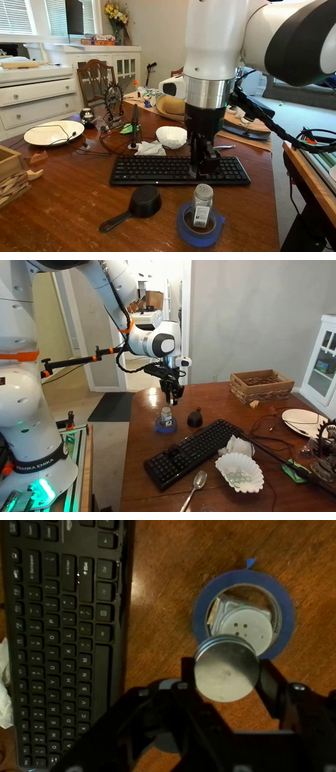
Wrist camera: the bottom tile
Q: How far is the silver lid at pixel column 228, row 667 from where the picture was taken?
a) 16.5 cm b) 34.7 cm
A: a) 16.5 cm
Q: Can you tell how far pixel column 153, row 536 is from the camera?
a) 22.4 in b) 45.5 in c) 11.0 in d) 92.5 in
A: c) 11.0 in
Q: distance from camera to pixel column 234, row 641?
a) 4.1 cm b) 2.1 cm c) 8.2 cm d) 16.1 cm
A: d) 16.1 cm
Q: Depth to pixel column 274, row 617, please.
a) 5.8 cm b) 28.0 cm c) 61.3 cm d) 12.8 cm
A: b) 28.0 cm
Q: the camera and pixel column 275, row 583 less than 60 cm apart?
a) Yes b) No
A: a) Yes
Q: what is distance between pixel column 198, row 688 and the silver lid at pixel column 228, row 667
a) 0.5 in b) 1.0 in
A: b) 1.0 in
